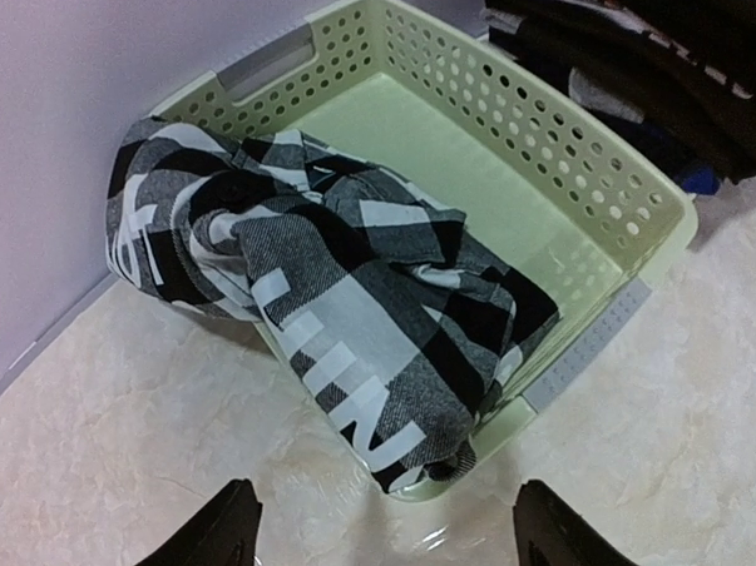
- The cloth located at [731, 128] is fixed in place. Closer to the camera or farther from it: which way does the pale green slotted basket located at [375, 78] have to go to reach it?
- Closer.
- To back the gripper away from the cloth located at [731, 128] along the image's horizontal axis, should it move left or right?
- Left.
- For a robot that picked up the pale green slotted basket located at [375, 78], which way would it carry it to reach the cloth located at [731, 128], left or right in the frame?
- Right.
